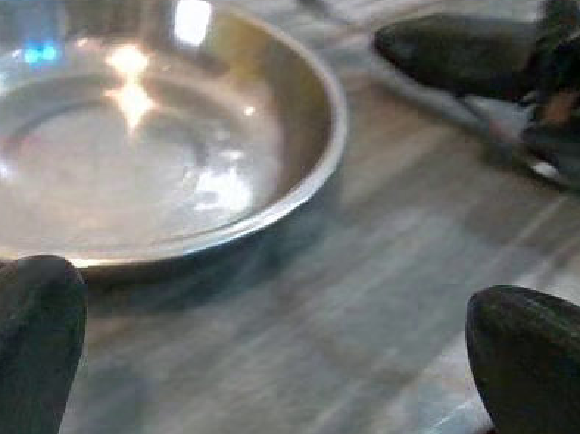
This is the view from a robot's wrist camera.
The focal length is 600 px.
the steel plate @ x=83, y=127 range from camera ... 8 in
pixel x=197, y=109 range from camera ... 9 in
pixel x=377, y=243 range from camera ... 8 in
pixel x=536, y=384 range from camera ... 3 in
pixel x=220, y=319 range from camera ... 6 in
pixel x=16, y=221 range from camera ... 7 in
